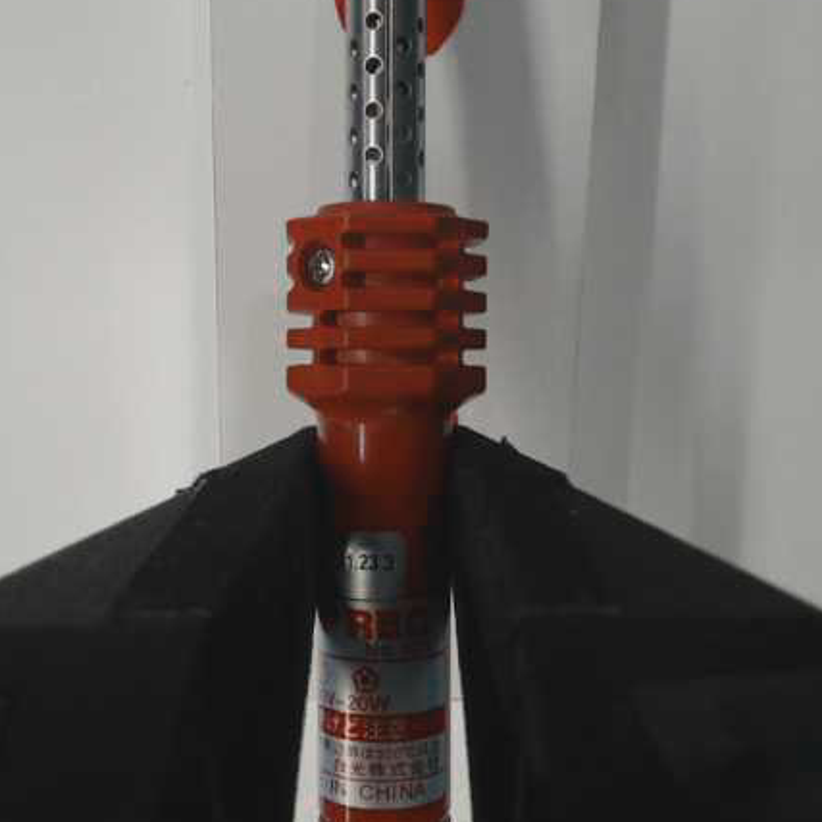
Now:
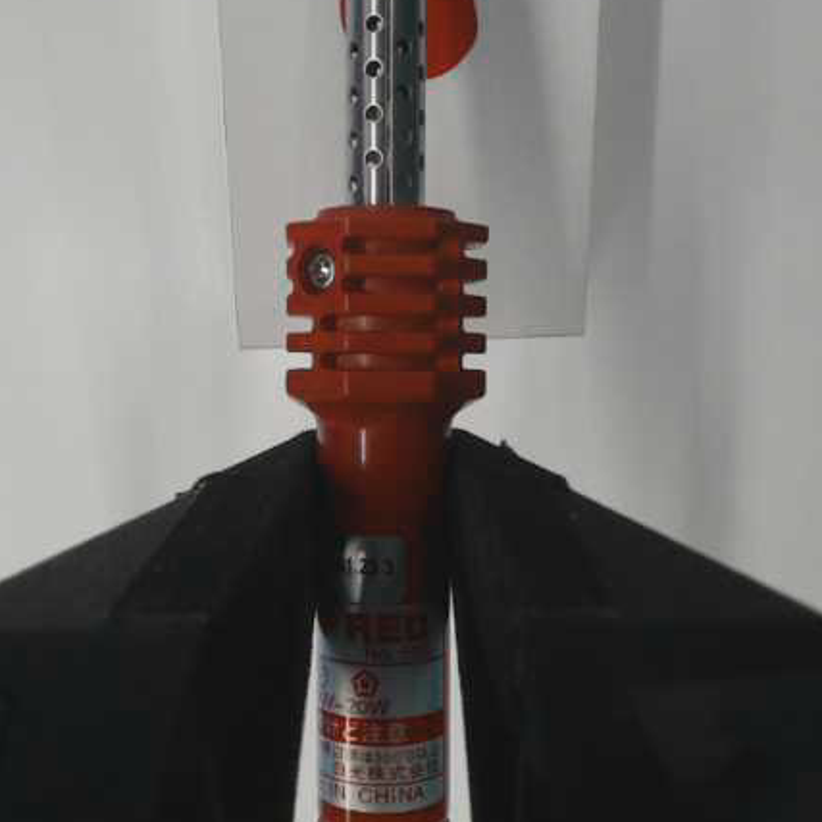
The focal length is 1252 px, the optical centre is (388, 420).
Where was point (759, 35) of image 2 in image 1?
[736, 421]
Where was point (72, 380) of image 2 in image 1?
hidden
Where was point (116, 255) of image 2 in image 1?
hidden
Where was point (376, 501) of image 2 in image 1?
moved
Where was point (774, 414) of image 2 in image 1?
hidden
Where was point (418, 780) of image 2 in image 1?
moved
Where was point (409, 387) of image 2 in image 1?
moved
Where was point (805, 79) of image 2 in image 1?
[781, 462]
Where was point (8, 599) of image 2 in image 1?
on the gripper
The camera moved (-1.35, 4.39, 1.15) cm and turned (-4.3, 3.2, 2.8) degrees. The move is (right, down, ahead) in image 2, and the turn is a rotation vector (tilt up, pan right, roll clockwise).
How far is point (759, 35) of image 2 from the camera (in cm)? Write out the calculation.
Match in image 1: (736, 421)
Lens distortion: small
With the camera's turn undone = (736, 421) rotated by (4.3, -3.2, -2.8) degrees = (660, 312)
Disparity in y = 312 - 35 = 277 px
Pixels from centre = 312 - 420 = -108 px
Depth = (focal length * move down - pixels from centre * move ahead) / disparity = (1252 * 4.39 - (-108) * 1.15) / 277 = (5496.28 - (-124.2)) / 277 = 5620.48 / 277 = 20.3 cm
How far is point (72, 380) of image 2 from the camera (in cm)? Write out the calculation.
Match in image 1: hidden, so can't triangulate
Estimated depth ≈ 21.6 cm
